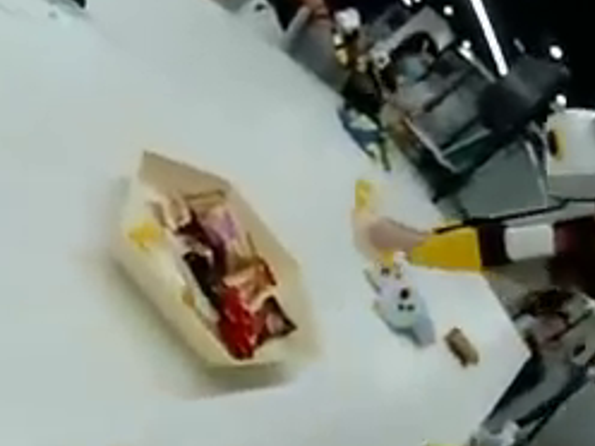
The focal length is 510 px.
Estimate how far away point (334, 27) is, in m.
1.558
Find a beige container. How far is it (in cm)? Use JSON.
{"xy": [159, 173], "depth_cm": 43.0}
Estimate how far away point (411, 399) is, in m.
0.590
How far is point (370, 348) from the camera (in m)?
0.594
